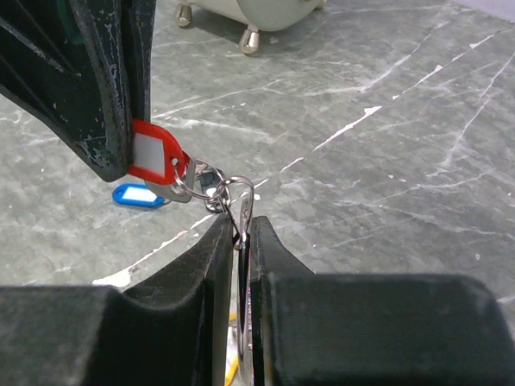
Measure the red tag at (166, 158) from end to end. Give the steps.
Actual size ≈ 2.0 cm
Endpoints: (133, 147), (187, 165)
Size in pixels = √((187 - 133)² + (165 - 147)²) = 57 px
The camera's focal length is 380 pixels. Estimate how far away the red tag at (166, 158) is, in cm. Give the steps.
Distance from the camera = focal length · actual size / size in pixels = 380 · 2.0 / 57 = 13.3 cm
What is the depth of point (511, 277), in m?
0.266
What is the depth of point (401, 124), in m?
0.376
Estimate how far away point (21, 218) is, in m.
0.320
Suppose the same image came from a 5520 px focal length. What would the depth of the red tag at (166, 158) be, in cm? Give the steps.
Distance from the camera = focal length · actual size / size in pixels = 5520 · 2.0 / 57 = 193.7 cm
